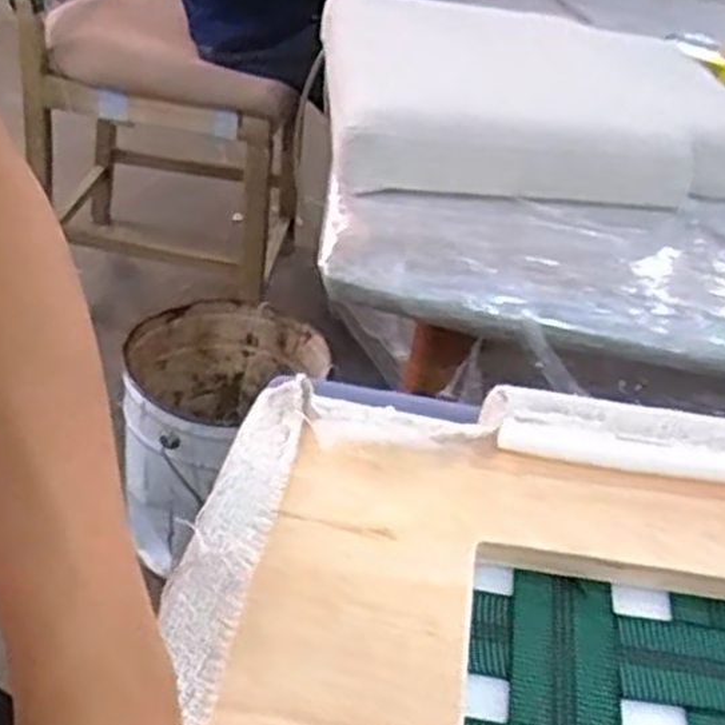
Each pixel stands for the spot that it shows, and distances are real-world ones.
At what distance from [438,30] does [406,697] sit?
1.047 m

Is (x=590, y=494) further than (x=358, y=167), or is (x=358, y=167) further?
(x=358, y=167)

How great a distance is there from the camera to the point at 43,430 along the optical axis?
0.326m

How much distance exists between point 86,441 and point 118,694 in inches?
3.62

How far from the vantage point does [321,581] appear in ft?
1.323

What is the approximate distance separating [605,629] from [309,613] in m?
0.135

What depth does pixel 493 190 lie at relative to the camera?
3.105ft

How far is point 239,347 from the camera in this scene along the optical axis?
1.541m

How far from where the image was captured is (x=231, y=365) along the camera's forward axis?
5.105 ft

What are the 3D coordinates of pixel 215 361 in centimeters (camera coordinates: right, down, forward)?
(-24.0, -0.3, 155.0)

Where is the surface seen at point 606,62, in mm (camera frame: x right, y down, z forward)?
(302, -372, 1154)

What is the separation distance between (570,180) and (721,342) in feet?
0.871

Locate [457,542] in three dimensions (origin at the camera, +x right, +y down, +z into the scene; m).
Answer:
(0.044, 0.083, 0.439)

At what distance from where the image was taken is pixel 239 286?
76.68 inches

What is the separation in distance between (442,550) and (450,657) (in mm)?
59

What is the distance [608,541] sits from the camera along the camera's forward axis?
0.448m

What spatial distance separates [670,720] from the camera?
1.273 ft

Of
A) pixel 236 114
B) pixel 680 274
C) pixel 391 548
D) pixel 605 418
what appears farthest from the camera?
pixel 236 114

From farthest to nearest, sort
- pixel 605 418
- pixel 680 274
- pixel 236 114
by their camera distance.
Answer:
pixel 236 114 → pixel 680 274 → pixel 605 418

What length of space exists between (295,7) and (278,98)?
16.6 cm

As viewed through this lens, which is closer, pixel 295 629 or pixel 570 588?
pixel 295 629

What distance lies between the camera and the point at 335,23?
1206 mm

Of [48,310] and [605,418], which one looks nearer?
[48,310]
